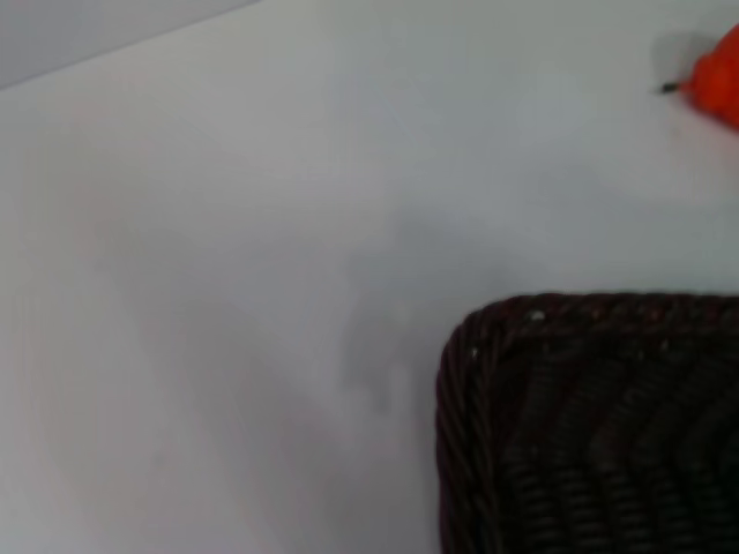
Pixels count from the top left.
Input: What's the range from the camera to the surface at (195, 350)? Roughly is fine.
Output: 0.35 m
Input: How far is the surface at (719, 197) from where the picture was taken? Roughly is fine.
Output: 0.42 m
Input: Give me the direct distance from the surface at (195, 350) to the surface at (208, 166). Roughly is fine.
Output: 0.11 m
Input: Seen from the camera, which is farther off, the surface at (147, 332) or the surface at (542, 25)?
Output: The surface at (542, 25)
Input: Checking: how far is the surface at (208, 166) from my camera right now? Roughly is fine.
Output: 0.40 m
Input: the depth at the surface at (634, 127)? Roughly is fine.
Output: 0.45 m
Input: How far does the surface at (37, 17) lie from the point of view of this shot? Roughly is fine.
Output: 0.39 m
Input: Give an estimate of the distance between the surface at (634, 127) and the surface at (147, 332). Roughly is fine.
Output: 0.32 m
